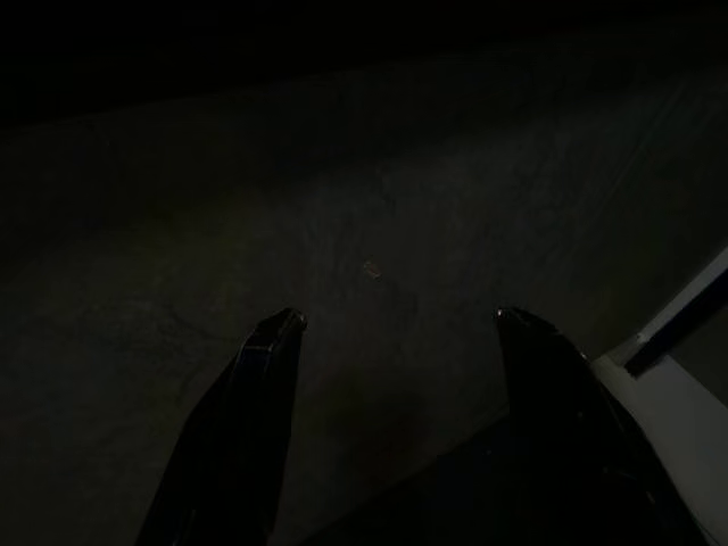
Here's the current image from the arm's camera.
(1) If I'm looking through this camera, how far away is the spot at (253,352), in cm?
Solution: Approximately 8.9 cm.
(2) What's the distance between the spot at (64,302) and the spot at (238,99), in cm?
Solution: Approximately 10.1 cm.
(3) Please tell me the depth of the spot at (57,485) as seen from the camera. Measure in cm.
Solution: Approximately 24.4 cm.
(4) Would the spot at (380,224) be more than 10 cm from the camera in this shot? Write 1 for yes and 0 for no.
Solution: 1
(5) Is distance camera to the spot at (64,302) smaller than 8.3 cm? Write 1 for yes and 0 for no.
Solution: 0
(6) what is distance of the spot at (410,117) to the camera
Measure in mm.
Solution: Approximately 202 mm.
